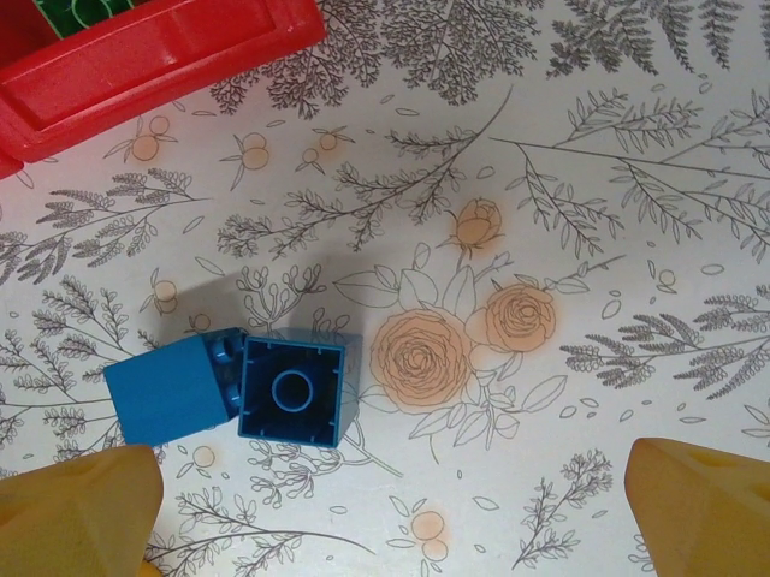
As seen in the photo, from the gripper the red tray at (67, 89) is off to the left.
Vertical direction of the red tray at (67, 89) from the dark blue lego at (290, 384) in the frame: up
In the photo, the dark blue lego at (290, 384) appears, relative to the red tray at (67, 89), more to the right.
